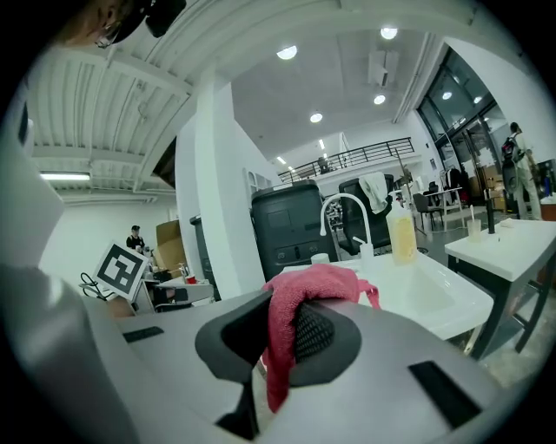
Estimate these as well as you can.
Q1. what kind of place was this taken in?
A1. it's a big indoor workspace with white walls, a high ceiling and an upper level with a railing.

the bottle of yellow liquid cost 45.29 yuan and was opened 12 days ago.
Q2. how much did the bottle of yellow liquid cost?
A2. the bottle of yellow liquid cost 45.29 yuan.

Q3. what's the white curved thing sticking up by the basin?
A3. it's a tap with a curved, gooseneck-style spout.

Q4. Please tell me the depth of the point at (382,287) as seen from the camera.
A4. 37.7 centimetres

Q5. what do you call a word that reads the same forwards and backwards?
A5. it's called a palindrome.

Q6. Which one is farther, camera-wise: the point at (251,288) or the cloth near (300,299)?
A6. the point at (251,288)

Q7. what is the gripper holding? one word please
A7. cloth

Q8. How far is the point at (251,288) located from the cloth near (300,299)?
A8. 80.7 centimetres

